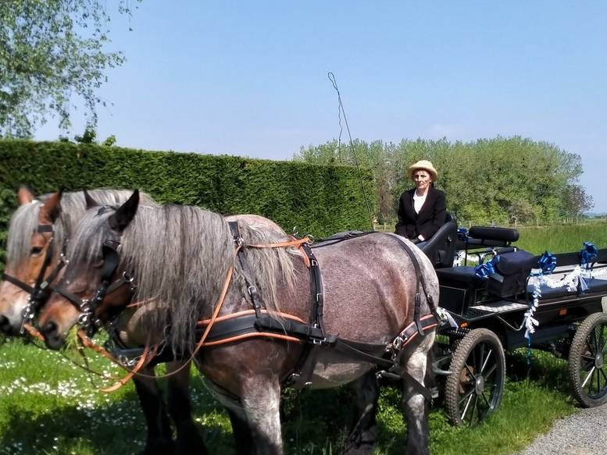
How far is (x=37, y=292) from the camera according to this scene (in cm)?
251

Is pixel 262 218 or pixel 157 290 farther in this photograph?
pixel 262 218

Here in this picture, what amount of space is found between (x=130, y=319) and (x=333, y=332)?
1.03m

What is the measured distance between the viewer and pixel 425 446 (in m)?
3.67

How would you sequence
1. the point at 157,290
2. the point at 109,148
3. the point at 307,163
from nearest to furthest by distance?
the point at 157,290 < the point at 109,148 < the point at 307,163

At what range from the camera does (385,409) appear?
4872mm

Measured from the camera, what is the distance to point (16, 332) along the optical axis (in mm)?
2445

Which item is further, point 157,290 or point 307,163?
point 307,163

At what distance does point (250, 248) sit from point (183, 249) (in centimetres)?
38

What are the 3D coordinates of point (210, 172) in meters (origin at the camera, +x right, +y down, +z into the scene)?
(-1.42, -0.84, 9.19)

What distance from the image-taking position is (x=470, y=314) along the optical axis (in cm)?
475

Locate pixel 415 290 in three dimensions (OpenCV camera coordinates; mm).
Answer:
(678, 381, 3619)

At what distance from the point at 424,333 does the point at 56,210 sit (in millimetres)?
2183

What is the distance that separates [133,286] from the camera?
2.62m

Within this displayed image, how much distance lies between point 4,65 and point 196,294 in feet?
39.9

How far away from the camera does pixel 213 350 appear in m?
2.77

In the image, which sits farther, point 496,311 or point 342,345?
point 496,311

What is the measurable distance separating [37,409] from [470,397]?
332 cm

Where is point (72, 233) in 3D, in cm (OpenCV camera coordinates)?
(-100, 3, 259)

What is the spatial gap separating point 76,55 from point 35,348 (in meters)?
9.41

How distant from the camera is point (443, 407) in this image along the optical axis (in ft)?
15.4

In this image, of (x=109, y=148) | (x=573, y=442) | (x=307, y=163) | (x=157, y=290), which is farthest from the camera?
(x=307, y=163)

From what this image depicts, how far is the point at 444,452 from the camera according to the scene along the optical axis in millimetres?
4046
